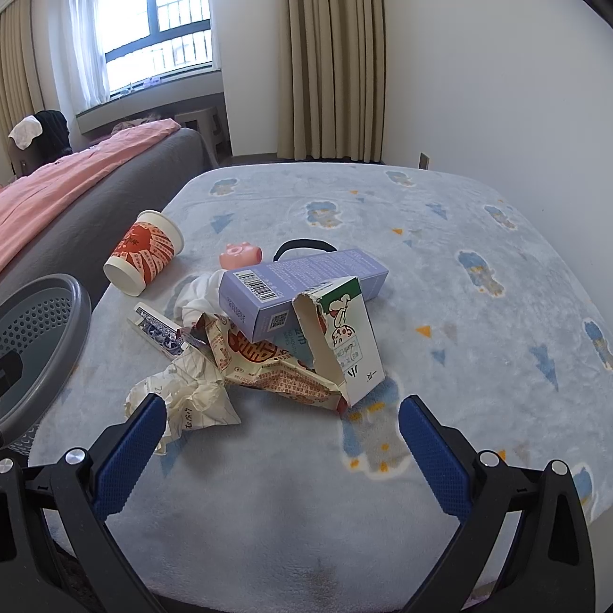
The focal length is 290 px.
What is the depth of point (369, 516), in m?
0.146
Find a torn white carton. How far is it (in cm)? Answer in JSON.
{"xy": [349, 340], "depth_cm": 17.9}
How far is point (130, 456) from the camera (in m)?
0.077
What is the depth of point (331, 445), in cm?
18.3
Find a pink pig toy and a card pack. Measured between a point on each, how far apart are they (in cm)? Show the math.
Pink pig toy: pixel (243, 252), depth ≈ 29.3 cm
Card pack: pixel (158, 333), depth ≈ 24.0 cm
Difference in the image plane ≈ 10.6 cm
Depth difference = 29.3 - 24.0 = 5.3 cm
Total distance = sqrt(difference in the image plane^2 + depth difference^2) = sqrt(10.6^2 + 5.3^2) = 11.9 cm
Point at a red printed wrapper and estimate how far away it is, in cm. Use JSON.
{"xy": [278, 373], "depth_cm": 18.5}
